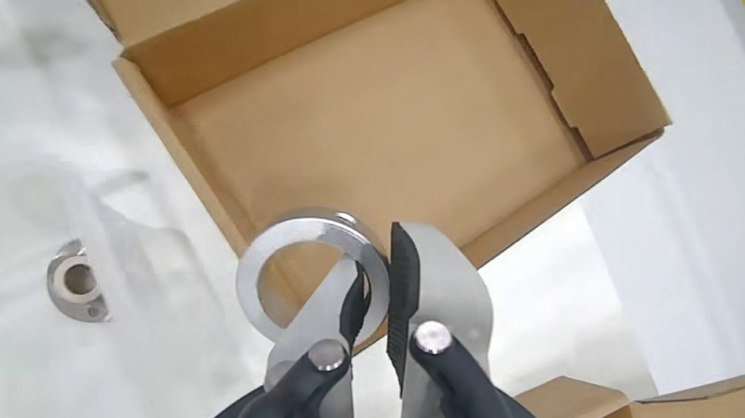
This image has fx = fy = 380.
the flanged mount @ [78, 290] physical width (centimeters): 3.1
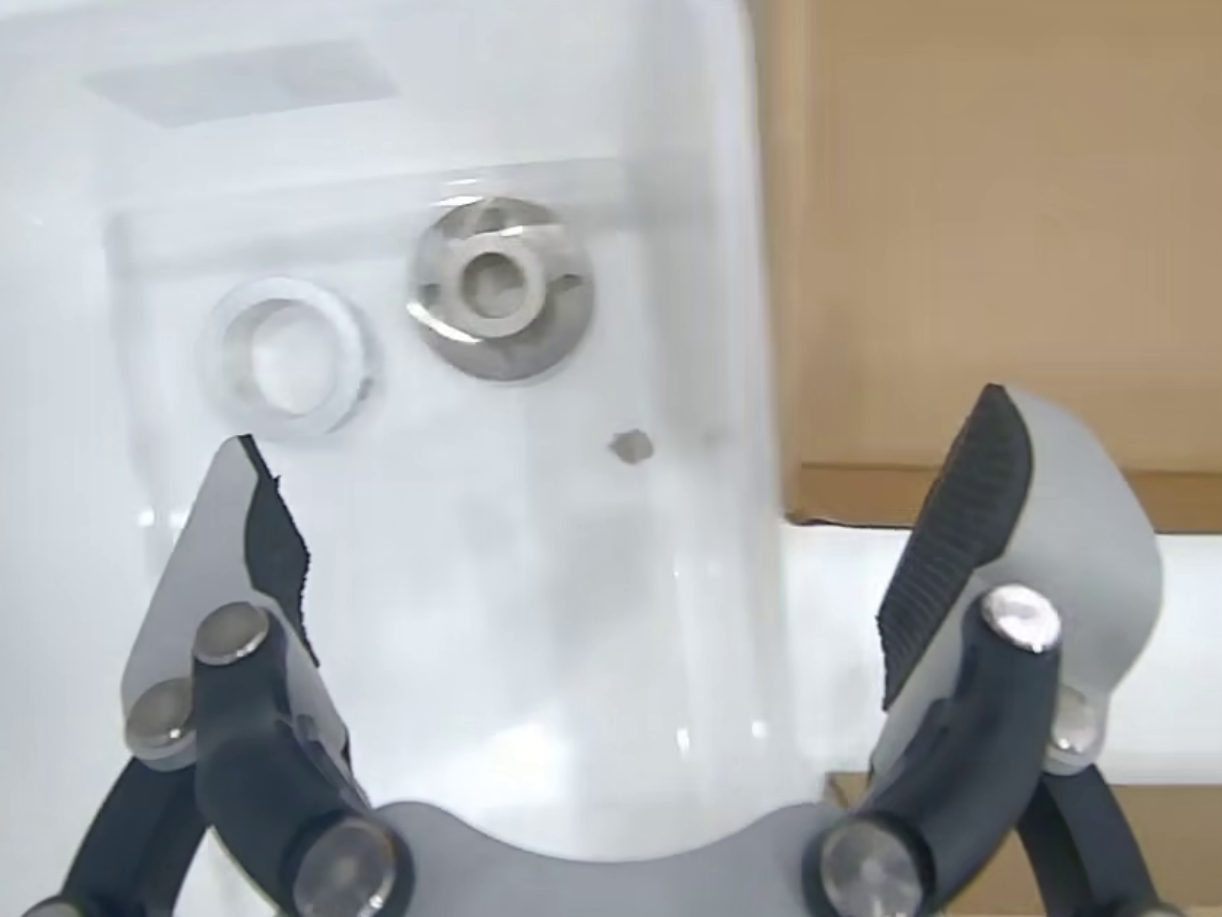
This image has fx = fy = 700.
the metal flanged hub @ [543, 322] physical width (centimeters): 5.9
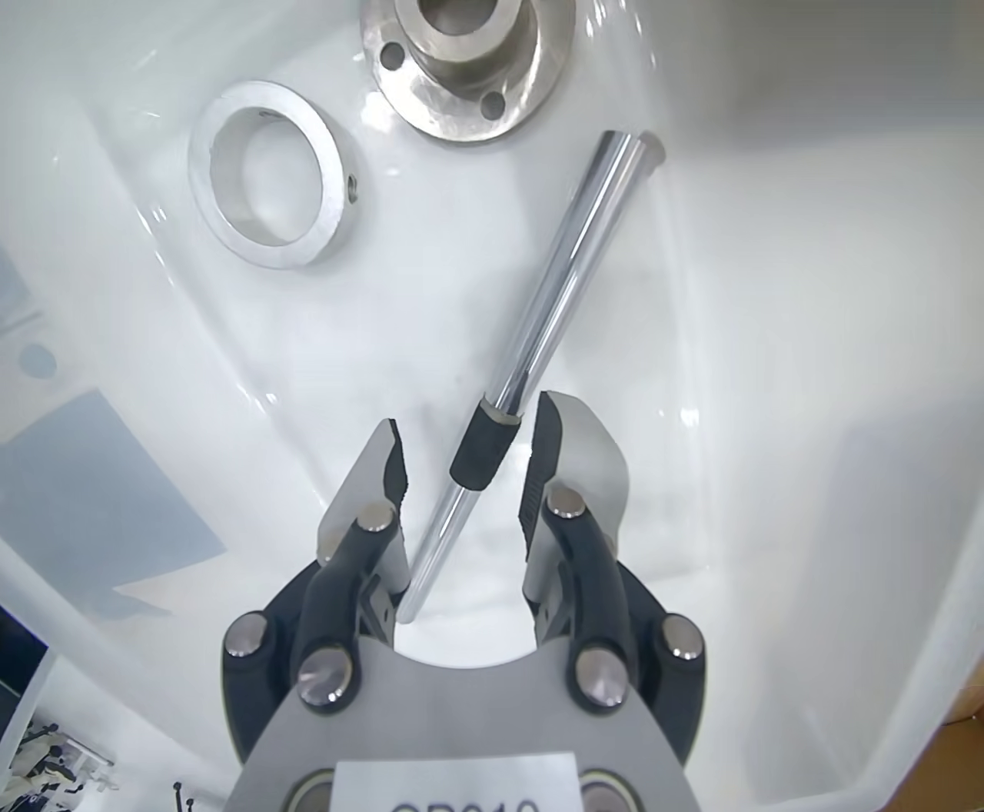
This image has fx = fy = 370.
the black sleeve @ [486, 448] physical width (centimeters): 1.9
